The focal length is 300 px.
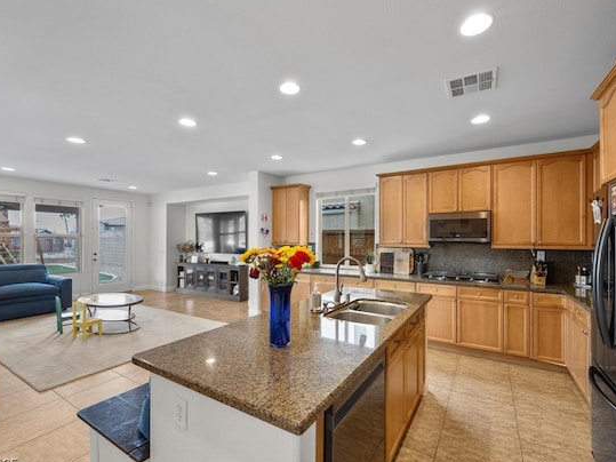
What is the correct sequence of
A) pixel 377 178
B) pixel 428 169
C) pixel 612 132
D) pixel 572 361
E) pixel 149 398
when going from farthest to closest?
pixel 377 178 → pixel 428 169 → pixel 572 361 → pixel 612 132 → pixel 149 398

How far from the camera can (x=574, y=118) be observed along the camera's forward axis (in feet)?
9.69

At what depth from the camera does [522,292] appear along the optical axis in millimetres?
3240

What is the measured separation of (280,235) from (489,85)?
4.02m

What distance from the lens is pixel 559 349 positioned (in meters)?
3.05

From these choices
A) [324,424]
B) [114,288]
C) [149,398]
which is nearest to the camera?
[324,424]

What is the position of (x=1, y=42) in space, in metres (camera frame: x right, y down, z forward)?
(-1.90, -1.17, 1.95)

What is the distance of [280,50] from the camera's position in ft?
6.47

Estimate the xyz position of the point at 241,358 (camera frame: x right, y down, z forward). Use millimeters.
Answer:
(-297, 577, 1363)

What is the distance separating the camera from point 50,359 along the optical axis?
3.52 metres

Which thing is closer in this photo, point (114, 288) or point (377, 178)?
point (377, 178)

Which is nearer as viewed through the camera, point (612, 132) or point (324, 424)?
point (324, 424)

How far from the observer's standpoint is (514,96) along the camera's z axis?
253cm

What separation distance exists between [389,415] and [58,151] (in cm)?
523

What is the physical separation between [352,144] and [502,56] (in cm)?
207

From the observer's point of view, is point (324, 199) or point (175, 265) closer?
point (324, 199)

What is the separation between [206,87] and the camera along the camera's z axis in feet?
8.13

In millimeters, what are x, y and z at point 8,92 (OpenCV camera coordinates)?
(-2491, -1158, 2609)

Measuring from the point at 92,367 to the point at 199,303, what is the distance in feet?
10.8

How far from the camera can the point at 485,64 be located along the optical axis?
2.07 m

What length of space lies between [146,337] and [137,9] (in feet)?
13.1

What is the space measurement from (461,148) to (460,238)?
1.22m

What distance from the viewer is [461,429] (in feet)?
7.27
